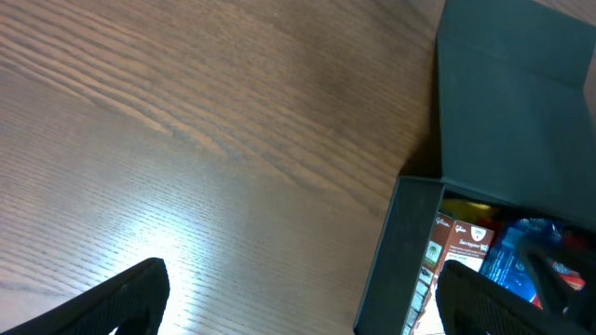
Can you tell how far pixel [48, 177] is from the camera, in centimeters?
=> 28.6 centimeters
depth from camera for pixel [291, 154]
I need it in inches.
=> 12.5 inches
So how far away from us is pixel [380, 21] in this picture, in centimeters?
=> 32.6 centimeters
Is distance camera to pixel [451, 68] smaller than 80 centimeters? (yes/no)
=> yes
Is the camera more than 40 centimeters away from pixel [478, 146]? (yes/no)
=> no
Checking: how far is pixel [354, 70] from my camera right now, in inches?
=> 12.8 inches
